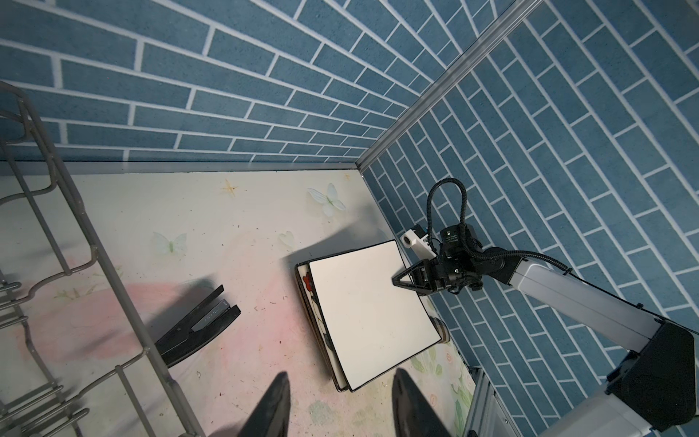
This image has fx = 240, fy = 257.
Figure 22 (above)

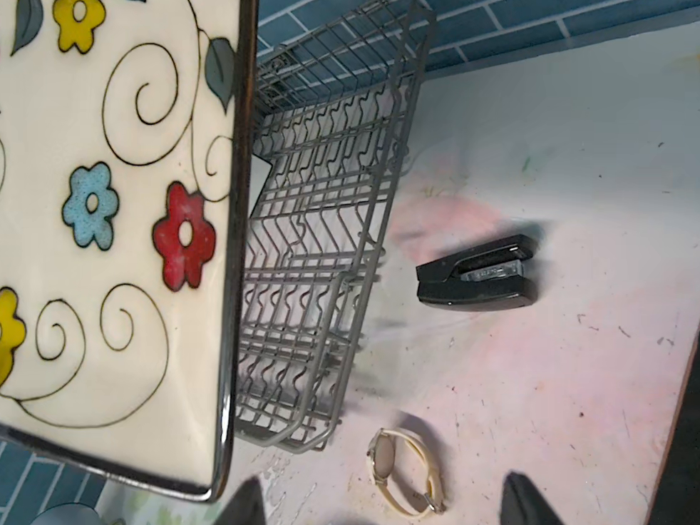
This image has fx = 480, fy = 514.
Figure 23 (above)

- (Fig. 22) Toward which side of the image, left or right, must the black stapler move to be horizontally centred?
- Right
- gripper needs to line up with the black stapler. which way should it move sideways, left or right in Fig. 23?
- Right
